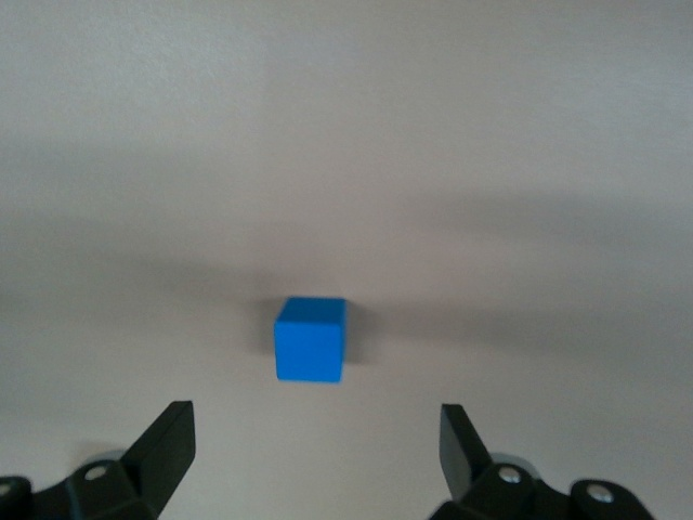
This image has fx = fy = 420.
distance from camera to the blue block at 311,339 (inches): 11.9
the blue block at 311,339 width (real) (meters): 0.051
